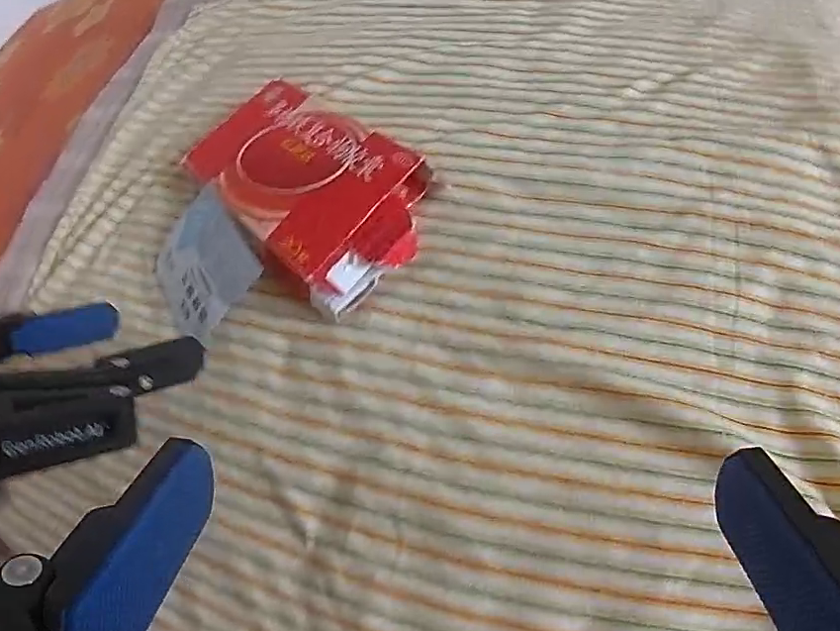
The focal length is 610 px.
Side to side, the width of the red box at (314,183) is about 7.6 cm.
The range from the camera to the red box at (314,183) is 28.1 cm.
